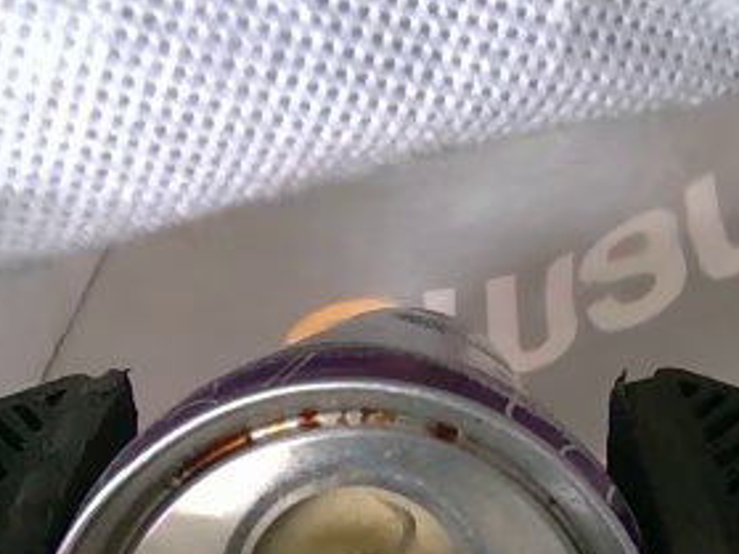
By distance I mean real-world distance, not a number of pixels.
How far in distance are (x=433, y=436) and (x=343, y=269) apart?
0.744 feet

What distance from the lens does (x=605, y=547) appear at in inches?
3.43

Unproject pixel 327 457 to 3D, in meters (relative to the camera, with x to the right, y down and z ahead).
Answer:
(-0.004, 0.015, 0.089)

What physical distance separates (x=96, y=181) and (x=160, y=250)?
251mm

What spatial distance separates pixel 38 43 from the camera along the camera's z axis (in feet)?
0.234

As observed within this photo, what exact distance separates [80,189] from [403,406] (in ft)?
0.104

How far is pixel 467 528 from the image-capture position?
3.47 inches

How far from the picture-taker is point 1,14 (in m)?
0.070

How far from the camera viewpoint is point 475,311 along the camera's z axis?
0.290 meters

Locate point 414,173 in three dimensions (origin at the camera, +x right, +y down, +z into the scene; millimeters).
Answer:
(14, -31, 322)

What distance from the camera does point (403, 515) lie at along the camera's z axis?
0.293ft

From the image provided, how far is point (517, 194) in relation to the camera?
0.999 feet

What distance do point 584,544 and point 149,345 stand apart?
0.227 meters

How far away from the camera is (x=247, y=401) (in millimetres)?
89

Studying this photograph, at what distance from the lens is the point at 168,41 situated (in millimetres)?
72

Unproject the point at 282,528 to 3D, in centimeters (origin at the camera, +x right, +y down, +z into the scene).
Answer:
(-0.7, 2.2, 9.0)

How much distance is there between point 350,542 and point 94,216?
35mm
